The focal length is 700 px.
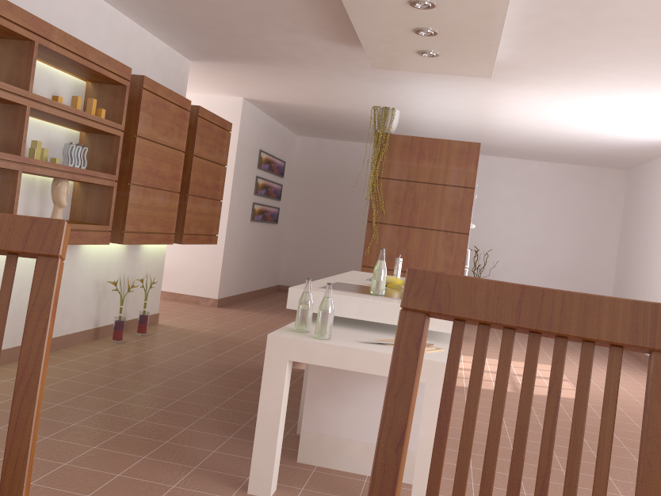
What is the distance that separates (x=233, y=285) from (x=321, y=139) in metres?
3.35

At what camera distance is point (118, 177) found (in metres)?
4.93

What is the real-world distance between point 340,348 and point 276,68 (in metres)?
4.23

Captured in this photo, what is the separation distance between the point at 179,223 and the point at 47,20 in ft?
7.03

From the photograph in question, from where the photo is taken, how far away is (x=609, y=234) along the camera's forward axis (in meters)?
10.4

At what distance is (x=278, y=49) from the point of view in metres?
5.71

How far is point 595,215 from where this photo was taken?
10435 millimetres

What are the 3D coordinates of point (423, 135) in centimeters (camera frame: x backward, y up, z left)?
(-948, 152, -126)

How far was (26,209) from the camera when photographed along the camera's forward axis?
425 cm

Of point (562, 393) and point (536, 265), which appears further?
point (536, 265)

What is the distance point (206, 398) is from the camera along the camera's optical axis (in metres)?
4.21

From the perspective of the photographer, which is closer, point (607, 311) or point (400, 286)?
point (607, 311)

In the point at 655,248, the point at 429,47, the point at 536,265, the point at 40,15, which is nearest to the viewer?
the point at 40,15

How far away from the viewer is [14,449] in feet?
3.17

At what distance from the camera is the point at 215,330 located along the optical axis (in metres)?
6.65

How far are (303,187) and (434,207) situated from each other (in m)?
5.23

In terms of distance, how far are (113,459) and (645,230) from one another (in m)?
7.86

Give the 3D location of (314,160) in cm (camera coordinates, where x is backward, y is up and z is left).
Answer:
(-1115, 140, 26)

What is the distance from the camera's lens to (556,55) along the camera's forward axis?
16.0ft

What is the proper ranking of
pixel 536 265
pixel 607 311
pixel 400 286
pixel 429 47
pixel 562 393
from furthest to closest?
pixel 536 265, pixel 562 393, pixel 429 47, pixel 400 286, pixel 607 311

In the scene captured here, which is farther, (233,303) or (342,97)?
(233,303)

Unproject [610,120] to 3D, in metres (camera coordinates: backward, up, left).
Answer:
(-6.93, 1.25, -2.76)

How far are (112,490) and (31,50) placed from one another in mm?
2291
